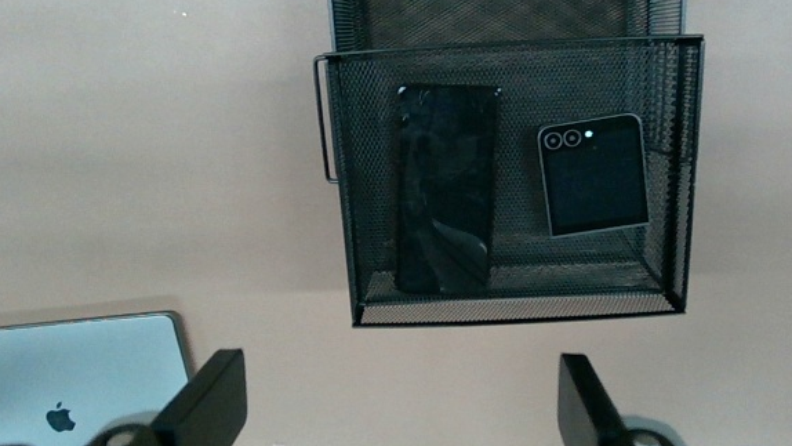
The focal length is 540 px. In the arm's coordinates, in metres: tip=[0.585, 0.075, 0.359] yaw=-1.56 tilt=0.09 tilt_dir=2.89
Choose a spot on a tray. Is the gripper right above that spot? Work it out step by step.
Tray: pixel (508, 87)
Spot straight below the gripper: (431, 191)
Gap right in the picture ≈ 0.055 m
Gap up in the picture ≈ 0.072 m
Picture right, in the arm's axes = (cos(yaw), sin(yaw)) = (cos(-1.56), sin(-1.56)) = (0.011, -1.000)
Picture up, in the arm's axes = (-sin(yaw), cos(yaw)) = (1.000, 0.011)
Move = gap right × picture right + gap up × picture up = 0.055 × (0.011, -1.000) + 0.072 × (1.000, 0.011) = (0.073, -0.054) m
New position = tip + move = (0.585, 0.075) + (0.073, -0.054) = (0.658, 0.021) m
Distance to move = √(0.073² + (-0.054)²) = 0.091 m
Lined up (within 0.02 m)? 0.091 ≥ 0.02, so no
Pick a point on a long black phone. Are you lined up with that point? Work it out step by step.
Long black phone: pixel (446, 188)
Spot straight below the gripper: (431, 191)
Gap right in the picture ≈ 0.011 m
Gap up in the picture ≈ 0.002 m
Picture right, in the arm's axes = (cos(yaw), sin(yaw)) = (cos(-1.56), sin(-1.56)) = (0.011, -1.000)
Picture up, in the arm's axes = (-sin(yaw), cos(yaw)) = (1.000, 0.011)
Move = gap right × picture right + gap up × picture up = 0.011 × (0.011, -1.000) + 0.002 × (1.000, 0.011) = (0.002, -0.011) m
New position = tip + move = (0.585, 0.075) + (0.002, -0.011) = (0.587, 0.064) m
Distance to move = √(0.002² + (-0.011)²) = 0.011 m
Lined up (within 0.02 m)? 0.011 < 0.02, so yes
